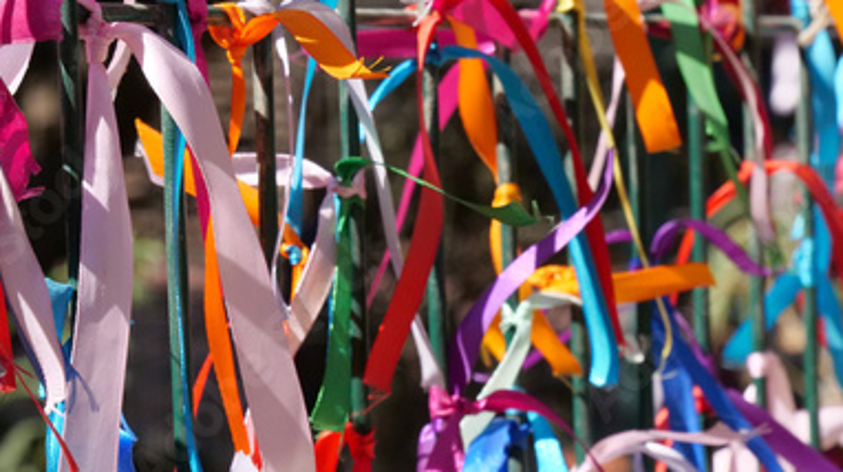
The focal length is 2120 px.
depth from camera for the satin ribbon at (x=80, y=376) 79.3 centimetres
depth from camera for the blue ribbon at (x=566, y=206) 95.6 centimetres
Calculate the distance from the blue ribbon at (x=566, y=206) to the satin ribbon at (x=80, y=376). 27.1 centimetres
